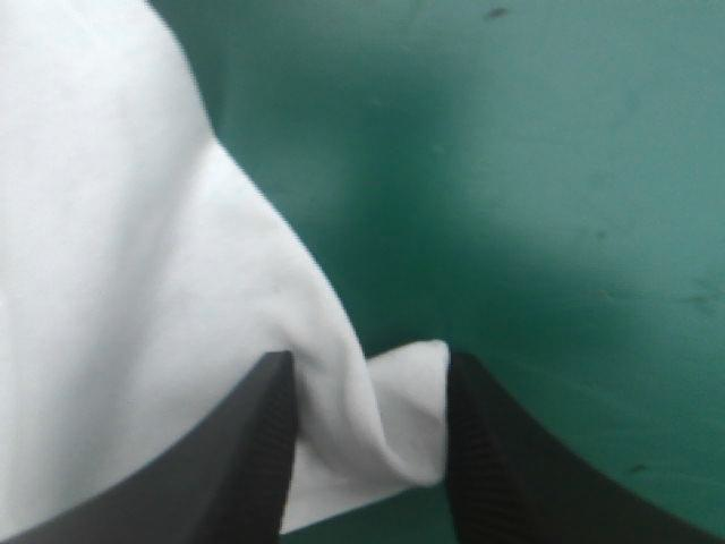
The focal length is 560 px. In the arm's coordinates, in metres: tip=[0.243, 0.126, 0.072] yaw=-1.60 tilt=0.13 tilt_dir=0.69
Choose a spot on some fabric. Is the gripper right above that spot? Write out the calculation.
Fabric: pixel (154, 274)
Where the gripper would land: (367, 393)
Gap right in the picture ≈ -0.045 m
Gap up in the picture ≈ 0.027 m
Picture right, in the arm's axes = (cos(yaw), sin(yaw)) = (cos(-1.60), sin(-1.60)) = (-0.029, -1.000)
Picture up, in the arm's axes = (-sin(yaw), cos(yaw)) = (1.000, -0.029)
Move = gap right * picture right + gap up * picture up = -0.045 * (-0.029, -1.000) + 0.027 * (1.000, -0.029) = (0.028, 0.044) m
Goal = tip + move = (0.243, 0.126) + (0.028, 0.044) = (0.271, 0.170) m
Length of the move = sqrt(0.028^2 + 0.044^2) = 0.052 m
Lined up (within 0.02 m)? 0.052 >= 0.02, so no
